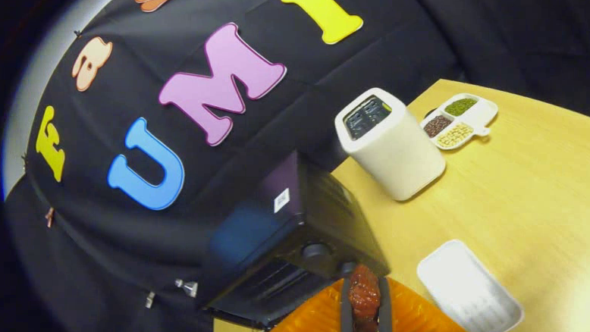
> Find the depth of the white divided dish @ (x=459, y=121). Tell me briefly.
Roughly 40.1 cm from the viewpoint.
> Depth check: which is nearer the camera, the black toaster oven @ (x=287, y=238) or the surface at (x=367, y=115)? Tell me briefly.
Going with the black toaster oven @ (x=287, y=238).
> The white toaster @ (x=389, y=144) vs the round knob @ (x=316, y=251): is the first one nearer the camera? Return a boolean.
false
> which one closer to camera, the wooden table @ (x=553, y=201) or the surface at (x=268, y=118)? Tell me briefly.
It looks like the wooden table @ (x=553, y=201) is nearer.
